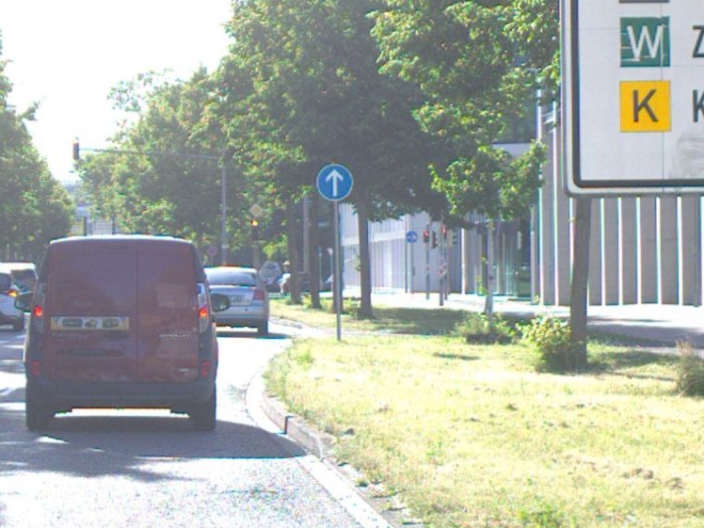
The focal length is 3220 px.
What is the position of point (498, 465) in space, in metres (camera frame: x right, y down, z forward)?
(1.02, 1.39, 22.49)

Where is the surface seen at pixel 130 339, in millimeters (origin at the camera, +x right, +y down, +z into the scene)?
(-1950, 661, 28348)

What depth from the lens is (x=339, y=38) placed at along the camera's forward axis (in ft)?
261

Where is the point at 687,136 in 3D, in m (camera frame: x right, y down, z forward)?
(1.83, -0.69, 17.78)

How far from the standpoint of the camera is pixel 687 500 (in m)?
19.8

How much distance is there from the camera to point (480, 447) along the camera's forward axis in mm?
24207

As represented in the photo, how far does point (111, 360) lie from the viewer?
2828 centimetres

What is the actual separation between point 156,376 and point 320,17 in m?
51.7

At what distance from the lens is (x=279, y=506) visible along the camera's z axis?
2077 centimetres

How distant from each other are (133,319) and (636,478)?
802cm

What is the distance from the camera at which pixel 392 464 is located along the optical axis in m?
22.8

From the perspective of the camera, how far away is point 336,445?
26.0 m

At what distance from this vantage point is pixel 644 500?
19.8 meters

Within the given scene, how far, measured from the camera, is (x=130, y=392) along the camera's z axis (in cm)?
2831

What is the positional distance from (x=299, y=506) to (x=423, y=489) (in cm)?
80
